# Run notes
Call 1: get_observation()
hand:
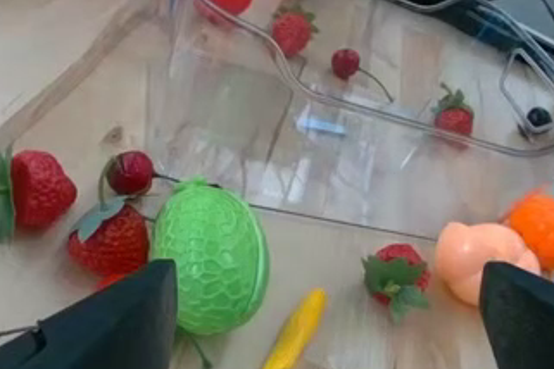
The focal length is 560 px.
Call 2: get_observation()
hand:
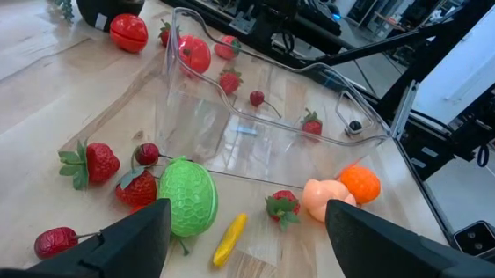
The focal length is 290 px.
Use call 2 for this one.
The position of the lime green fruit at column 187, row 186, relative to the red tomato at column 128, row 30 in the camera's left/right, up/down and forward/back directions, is 92 mm right, 181 mm down and 145 mm back.
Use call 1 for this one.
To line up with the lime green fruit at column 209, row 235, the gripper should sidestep left.
